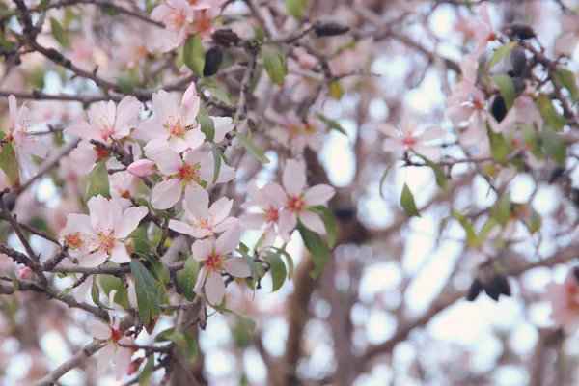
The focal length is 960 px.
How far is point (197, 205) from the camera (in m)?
0.474
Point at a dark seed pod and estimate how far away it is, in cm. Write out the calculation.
Position in the image: (330, 26)
Endpoints: (314, 25), (348, 27)
Size in the image = sqrt((348 - 314)^2 + (27 - 25)^2) = 34 px
Physical size ≈ 2.3 cm
Depth = focal length * physical size / size in the image = 960 * 2.3 / 34 = 64.9 cm
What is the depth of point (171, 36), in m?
0.581
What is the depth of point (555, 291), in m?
0.721
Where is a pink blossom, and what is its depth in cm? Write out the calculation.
Position in the image: (101, 232)
Endpoints: (68, 249), (146, 207)
Size in the image = sqrt((146 - 68)^2 + (249 - 207)^2) = 89 px
Physical size ≈ 4.4 cm
Depth = focal length * physical size / size in the image = 960 * 4.4 / 89 = 47.5 cm
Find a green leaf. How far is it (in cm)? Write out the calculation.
Position in the image: (146, 295)
Endpoints: (137, 261), (151, 331)
Size in the image = sqrt((151 - 137)^2 + (331 - 261)^2) = 71 px
Physical size ≈ 3.4 cm
Depth = focal length * physical size / size in the image = 960 * 3.4 / 71 = 46.0 cm
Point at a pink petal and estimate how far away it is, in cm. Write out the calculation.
Position in the image: (293, 178)
Endpoints: (292, 159), (295, 195)
Size in the image = sqrt((295 - 292)^2 + (195 - 159)^2) = 36 px
Physical size ≈ 2.2 cm
Depth = focal length * physical size / size in the image = 960 * 2.2 / 36 = 58.7 cm
